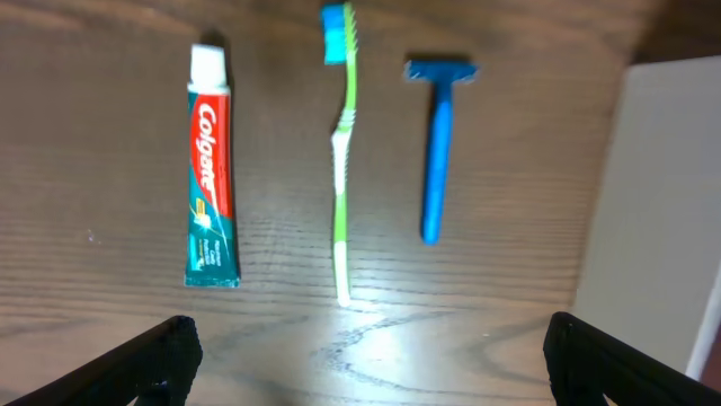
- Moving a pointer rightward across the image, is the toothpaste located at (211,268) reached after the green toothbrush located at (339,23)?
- no
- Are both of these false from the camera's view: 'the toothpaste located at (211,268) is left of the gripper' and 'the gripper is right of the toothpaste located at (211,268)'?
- no
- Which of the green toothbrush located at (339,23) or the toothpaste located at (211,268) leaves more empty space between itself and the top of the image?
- the toothpaste
